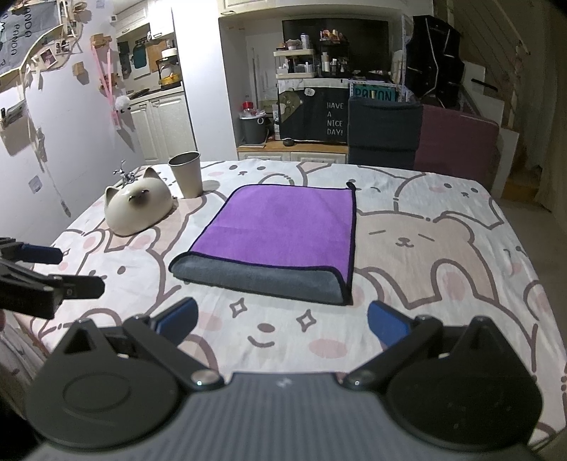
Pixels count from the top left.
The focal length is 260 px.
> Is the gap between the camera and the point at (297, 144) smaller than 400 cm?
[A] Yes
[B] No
[A] Yes
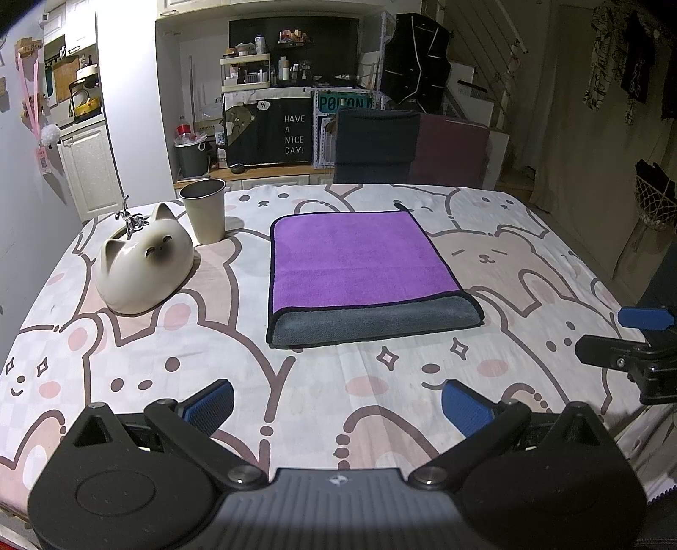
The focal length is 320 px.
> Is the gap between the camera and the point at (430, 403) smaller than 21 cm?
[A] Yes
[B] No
[B] No
